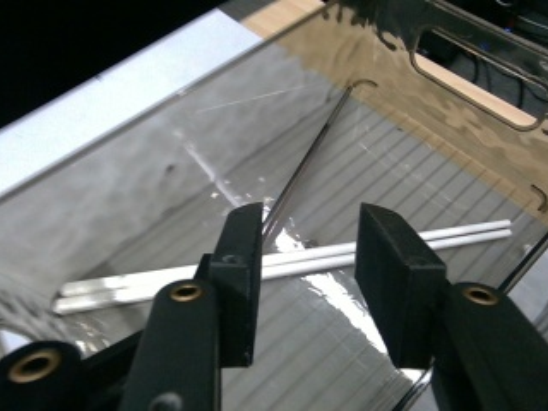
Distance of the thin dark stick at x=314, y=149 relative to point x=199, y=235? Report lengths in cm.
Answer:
9.2cm
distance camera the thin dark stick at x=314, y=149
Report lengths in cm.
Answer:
24.4cm
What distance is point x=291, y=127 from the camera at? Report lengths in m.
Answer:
0.255m
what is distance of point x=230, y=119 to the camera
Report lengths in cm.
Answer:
21.0cm
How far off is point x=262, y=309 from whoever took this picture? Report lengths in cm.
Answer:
19.2cm
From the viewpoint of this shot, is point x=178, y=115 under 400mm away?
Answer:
Yes
